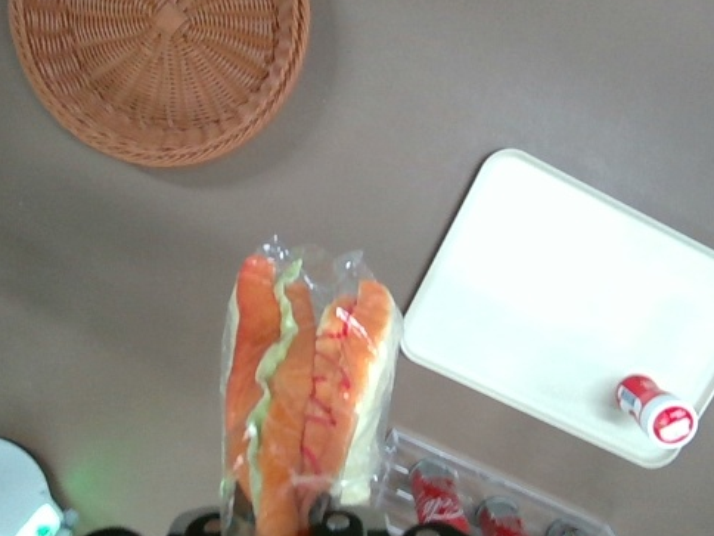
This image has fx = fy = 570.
Which has the lower depth value, pixel (x=283, y=383) or the tray at (x=555, y=275)? Format: JSON
Answer:
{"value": "pixel (x=283, y=383)"}
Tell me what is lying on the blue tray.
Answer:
The tray is white; a red and white bottle
camera to the basket at (x=158, y=24) distance pls
[inches] Format: JSON
Answer:
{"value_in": 23.1}
What's the distance from my viewpoint to pixel (x=61, y=489) (inches)? Format: JSON
Answer:
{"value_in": 27.7}
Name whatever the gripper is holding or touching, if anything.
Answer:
Hot dog buns in clear plastic
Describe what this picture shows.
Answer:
A gripper holds plastic-wrapped hot dog buns above a grey surface with a round wicker basket, a white tray with a small red and white bottle on it, and a clear container of red cans.
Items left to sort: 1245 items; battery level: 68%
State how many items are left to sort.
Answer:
There are 1245 items left to sort.
